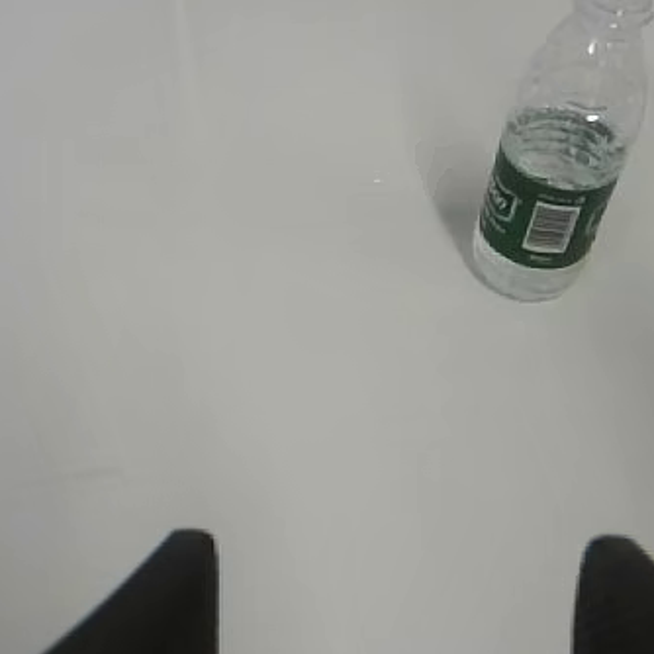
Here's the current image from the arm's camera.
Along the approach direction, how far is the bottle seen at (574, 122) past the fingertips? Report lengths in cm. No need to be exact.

31 cm

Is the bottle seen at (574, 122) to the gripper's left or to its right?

Right

